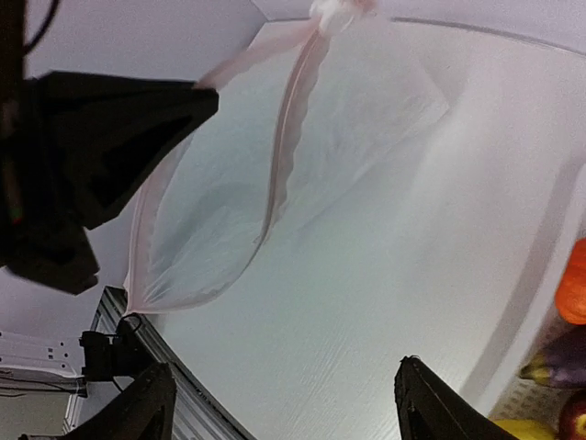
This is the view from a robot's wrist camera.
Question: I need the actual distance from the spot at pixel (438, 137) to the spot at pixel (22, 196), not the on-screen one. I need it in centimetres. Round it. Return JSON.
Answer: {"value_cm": 42}

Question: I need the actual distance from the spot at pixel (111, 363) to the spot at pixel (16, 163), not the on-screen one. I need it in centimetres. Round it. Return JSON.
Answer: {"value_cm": 52}

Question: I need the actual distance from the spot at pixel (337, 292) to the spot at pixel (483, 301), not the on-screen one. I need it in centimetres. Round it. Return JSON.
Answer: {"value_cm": 18}

